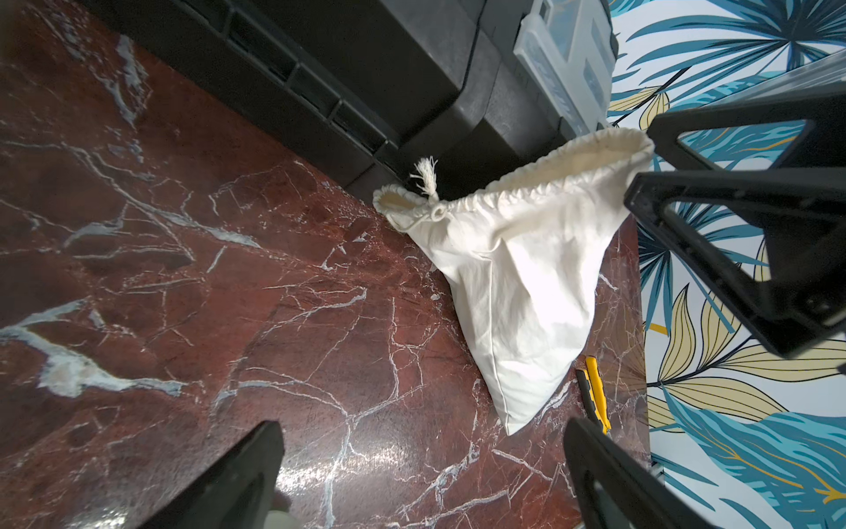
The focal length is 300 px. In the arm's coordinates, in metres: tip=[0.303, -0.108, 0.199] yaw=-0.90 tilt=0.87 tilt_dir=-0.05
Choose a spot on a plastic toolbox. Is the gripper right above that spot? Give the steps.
Plastic toolbox: pixel (377, 83)
Where the gripper would land: (281, 359)
Error right in the image ≈ 0.006 m
Error up in the image ≈ 0.148 m
Image right, in the arm's axes = (cos(yaw), sin(yaw)) = (cos(-0.90), sin(-0.90)) = (0.622, -0.783)
Image up, in the arm's axes = (-sin(yaw), cos(yaw)) = (0.783, 0.622)
Move = error right × image right + error up × image up = 0.006 × (0.622, -0.783) + 0.148 × (0.783, 0.622) = (0.120, 0.087) m
Target = tip + move = (0.303, -0.108) + (0.120, 0.087) = (0.423, -0.021) m
Length of the move = √(0.120² + 0.087²) = 0.148 m
Lined up (within 0.02 m)? 0.148 ≥ 0.02, so no
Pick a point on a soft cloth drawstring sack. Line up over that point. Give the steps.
Soft cloth drawstring sack: pixel (515, 243)
Where the gripper would land: (281, 359)
Error right in the image ≈ 0.097 m
Error up in the image ≈ 0.075 m
Image right, in the arm's axes = (cos(yaw), sin(yaw)) = (cos(-0.90), sin(-0.90)) = (0.622, -0.783)
Image up, in the arm's axes = (-sin(yaw), cos(yaw)) = (0.783, 0.622)
Move = error right × image right + error up × image up = 0.097 × (0.622, -0.783) + 0.075 × (0.783, 0.622) = (0.119, -0.029) m
Target = tip + move = (0.303, -0.108) + (0.119, -0.029) = (0.422, -0.137) m
Length of the move = √(0.119² + (-0.029)²) = 0.122 m
Already lined up (within 0.02 m)? 0.122 ≥ 0.02, so no
